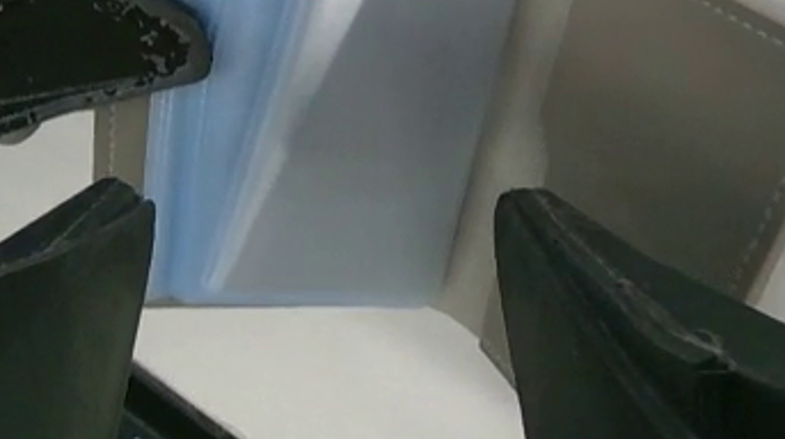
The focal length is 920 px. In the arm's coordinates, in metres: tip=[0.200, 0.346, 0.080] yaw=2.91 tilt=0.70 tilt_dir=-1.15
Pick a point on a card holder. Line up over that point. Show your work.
Card holder: at (657, 104)
Where the gripper would land: (408, 141)
Gap right in the picture ~ 0.043 m
Gap up in the picture ~ 0.007 m
Picture right, in the arm's axes = (cos(yaw), sin(yaw)) = (cos(2.91), sin(2.91)) = (-0.973, 0.230)
Picture up, in the arm's axes = (-sin(yaw), cos(yaw)) = (-0.230, -0.973)
Move = gap right * picture right + gap up * picture up = 0.043 * (-0.973, 0.230) + 0.007 * (-0.230, -0.973) = (-0.043, 0.003) m
New position = tip + move = (0.200, 0.346) + (-0.043, 0.003) = (0.157, 0.349) m
Length of the move = sqrt((-0.043)**2 + 0.003**2) = 0.043 m
Lined up before moving (within 0.02 m)? 0.043 >= 0.02, so no
